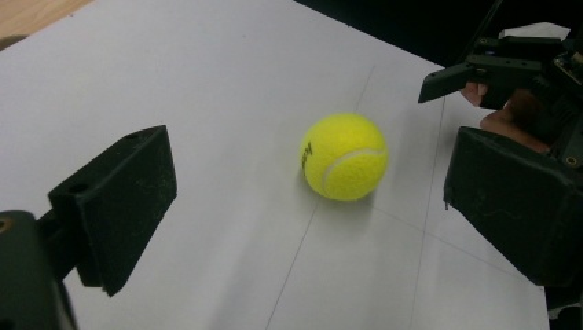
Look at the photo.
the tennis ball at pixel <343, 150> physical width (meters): 0.06
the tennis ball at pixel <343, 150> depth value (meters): 0.20
